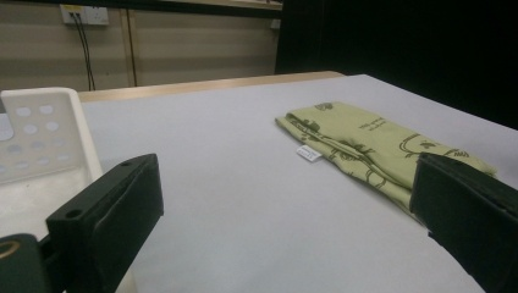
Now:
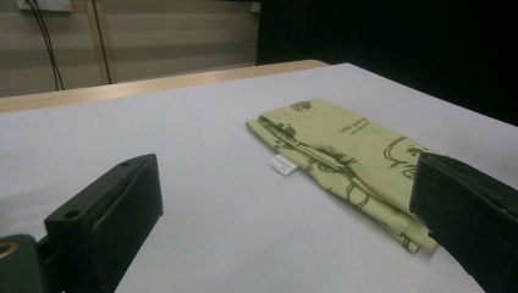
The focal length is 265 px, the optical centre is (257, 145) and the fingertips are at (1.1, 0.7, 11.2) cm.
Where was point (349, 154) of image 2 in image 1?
[368, 145]
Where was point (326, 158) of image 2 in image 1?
[348, 148]
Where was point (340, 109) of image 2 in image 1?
[359, 110]
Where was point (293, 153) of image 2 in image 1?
[318, 144]
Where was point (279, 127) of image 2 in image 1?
[304, 123]
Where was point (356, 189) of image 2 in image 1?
[374, 174]
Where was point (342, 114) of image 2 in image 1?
[361, 114]
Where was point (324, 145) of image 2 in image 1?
[345, 138]
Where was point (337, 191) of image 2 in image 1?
[358, 174]
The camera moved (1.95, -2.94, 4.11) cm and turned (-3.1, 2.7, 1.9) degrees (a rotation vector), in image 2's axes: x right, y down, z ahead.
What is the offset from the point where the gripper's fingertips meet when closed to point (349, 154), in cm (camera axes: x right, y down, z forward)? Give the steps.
In image 1: (368, 145)
Lens distortion: small
With the camera's turn undone = (368, 145) rotated by (3.1, -2.7, -1.9) degrees = (353, 127)
Shift in y = 127 - 154 = -27 px
Pixels from centre = 127 - 145 = -18 px
Depth = (focal length · move down - pixels from centre · move ahead) / shift = (265 · (-2.94) - (-18) · 4.11) / (-27) = (-779.1 - (-73.98)) / (-27) = -705.12 / (-27) = 26.1 cm
Right of the camera = (x - centre x) · depth / focal length = (349 - 257) · 26.1 / 265 = 9.1 cm
Down from the camera = (y - centre y) · depth / focal length = (154 - 145) · 26.1 / 265 = 0.9 cm
Offset = (right, down, depth) - fingertips = (9.1, 0.9, 26.1) - (1.1, 0.7, 11.2) = (8.0, 0.2, 14.9) cm
Between the fingers? no
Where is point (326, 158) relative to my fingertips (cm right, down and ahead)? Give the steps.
In image 1: (348, 148)
Lens distortion: small
With the camera's turn undone = (348, 148) rotated by (3.1, -2.7, -1.9) degrees = (334, 131)
Shift in y = 131 - 158 = -27 px
Pixels from centre = 131 - 145 = -14 px
Depth = (focal length · move down - pixels from centre · move ahead) / shift = (265 · (-2.94) - (-14) · 4.11) / (-27) = (-779.1 - (-57.54)) / (-27) = -721.56 / (-27) = 26.7 cm
Right of the camera = (x - centre x) · depth / focal length = (326 - 257) · 26.7 / 265 = 7.0 cm
Down from the camera = (y - centre y) · depth / focal length = (158 - 145) · 26.7 / 265 = 1.3 cm
Offset = (right, down, depth) - fingertips = (7.0, 1.3, 26.7) - (1.1, 0.7, 11.2) = (5.9, 0.6, 15.5) cm
Between the fingers? no
